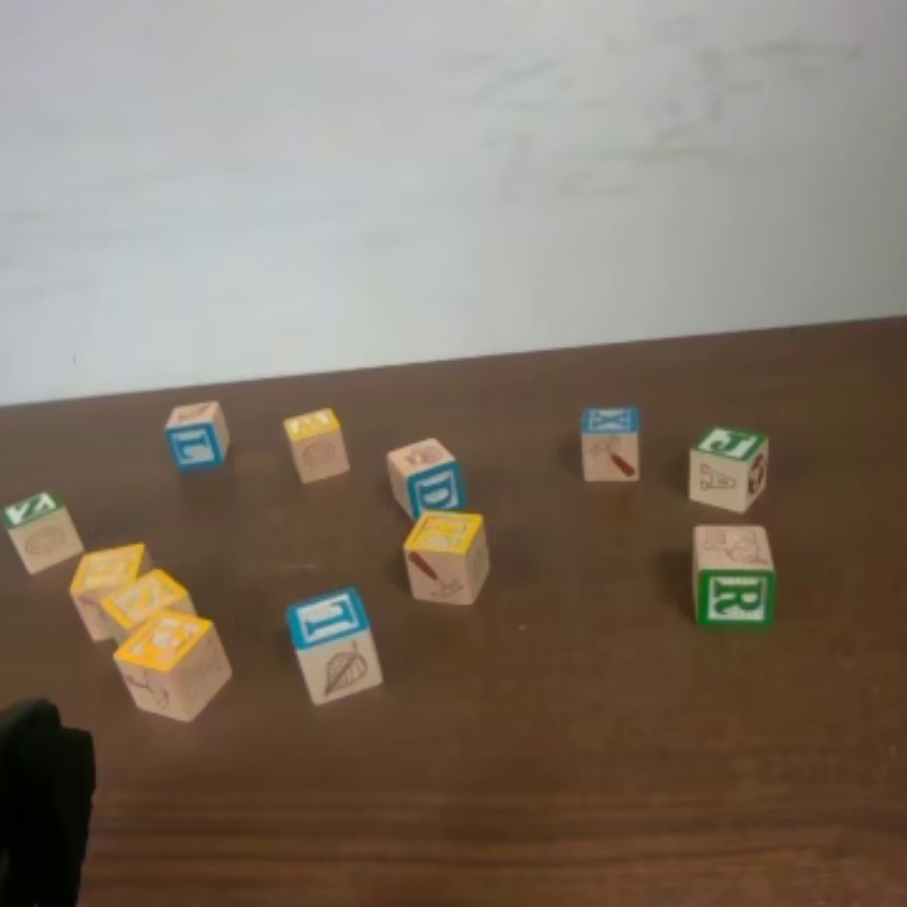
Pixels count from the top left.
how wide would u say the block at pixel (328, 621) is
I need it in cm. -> 2.9 cm
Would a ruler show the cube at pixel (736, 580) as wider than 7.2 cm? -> No
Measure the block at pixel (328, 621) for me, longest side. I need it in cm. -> 4.1 cm
